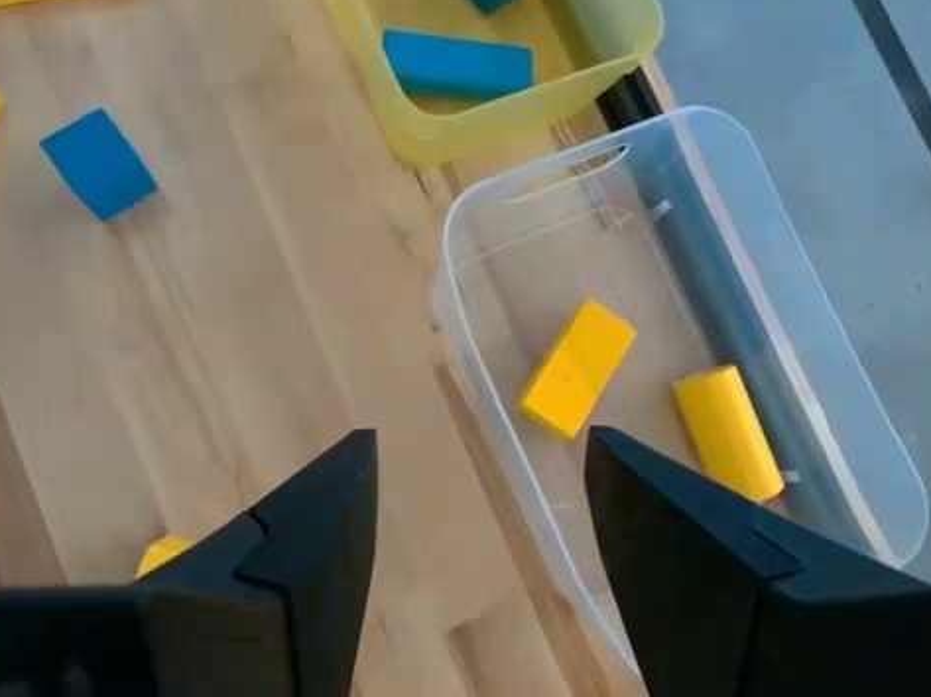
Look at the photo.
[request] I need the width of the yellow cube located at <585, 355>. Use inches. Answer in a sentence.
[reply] My estimate is 1.2 in.
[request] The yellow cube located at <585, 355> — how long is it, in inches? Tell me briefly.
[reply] around 2.5 in
